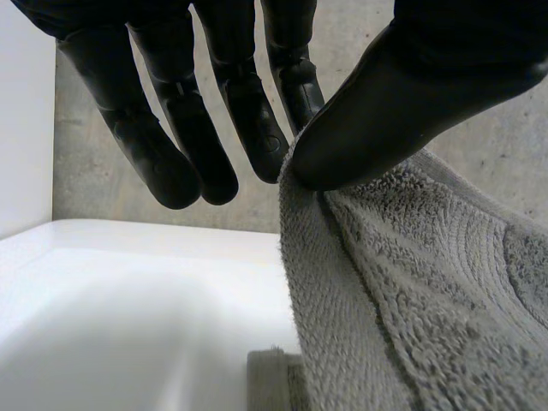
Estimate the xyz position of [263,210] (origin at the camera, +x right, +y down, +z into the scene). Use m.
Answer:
(-0.018, 0.003, 0.529)

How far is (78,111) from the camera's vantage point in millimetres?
472

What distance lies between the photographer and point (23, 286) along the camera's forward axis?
258mm

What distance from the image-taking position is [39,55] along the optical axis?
16.10 inches

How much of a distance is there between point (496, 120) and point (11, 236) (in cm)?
71.5

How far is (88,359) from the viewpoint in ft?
0.591

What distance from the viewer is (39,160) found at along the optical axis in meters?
0.429

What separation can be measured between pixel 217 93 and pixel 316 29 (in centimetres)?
17.5

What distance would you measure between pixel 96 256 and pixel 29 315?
12.9 centimetres

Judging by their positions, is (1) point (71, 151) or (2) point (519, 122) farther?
(2) point (519, 122)

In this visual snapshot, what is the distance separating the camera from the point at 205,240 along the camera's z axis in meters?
0.448

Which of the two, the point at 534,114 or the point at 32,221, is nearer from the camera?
the point at 32,221

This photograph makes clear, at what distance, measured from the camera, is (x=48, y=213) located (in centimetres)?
46.0

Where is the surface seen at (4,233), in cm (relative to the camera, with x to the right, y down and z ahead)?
(-29.9, 2.8, 36.8)

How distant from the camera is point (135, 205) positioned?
1.650 feet

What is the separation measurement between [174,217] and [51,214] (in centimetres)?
16.6

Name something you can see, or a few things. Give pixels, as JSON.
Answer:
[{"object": "towel", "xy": [411, 290]}]
